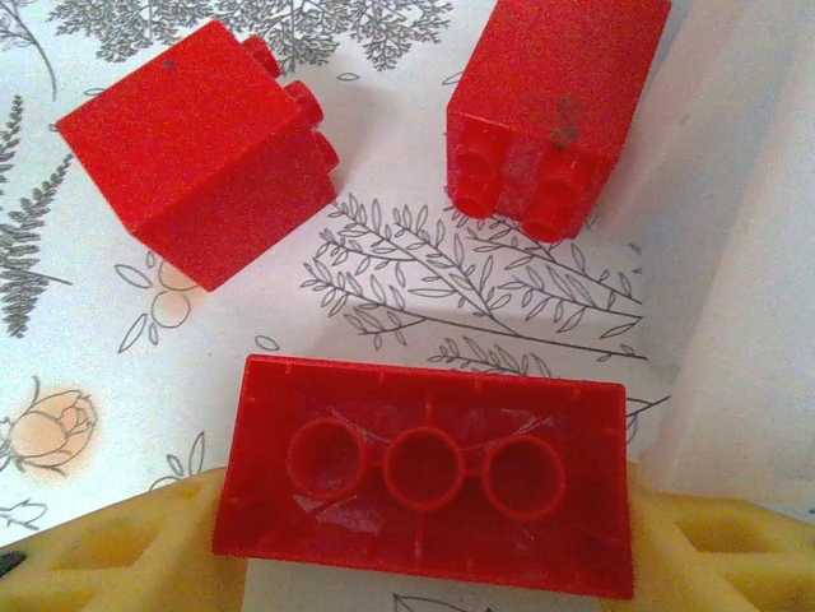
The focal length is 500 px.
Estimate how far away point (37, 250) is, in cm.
12.2
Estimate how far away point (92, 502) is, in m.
0.103
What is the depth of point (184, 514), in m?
0.073
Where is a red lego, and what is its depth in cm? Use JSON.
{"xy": [205, 153], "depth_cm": 9.0}
